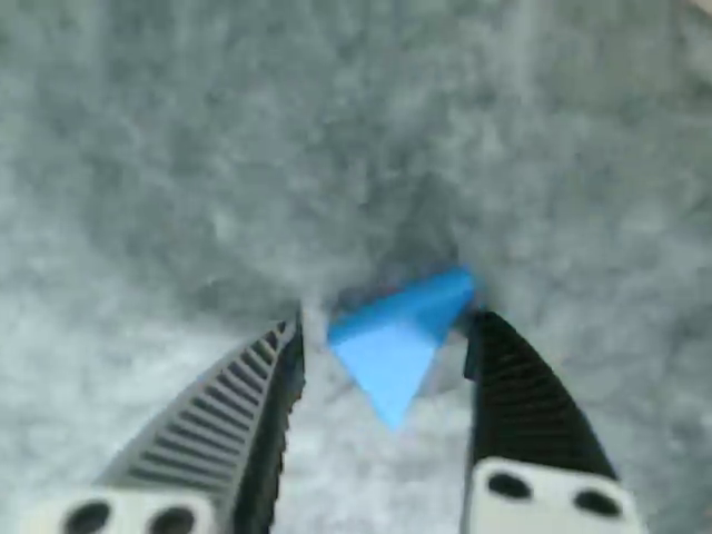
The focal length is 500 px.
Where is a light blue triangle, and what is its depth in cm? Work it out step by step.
Pixel: (395, 348)
Edge pixels: (355, 381), (473, 294)
Apparent size = √((473 − 355)² + (381 − 294)²) = 147 px
Real size ≈ 3.5 cm
Depth = focal length × real size ÷ apparent size = 500 × 3.5 ÷ 147 = 11.9 cm
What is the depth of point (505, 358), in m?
0.106
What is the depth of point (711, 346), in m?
0.137
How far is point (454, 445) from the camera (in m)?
0.151
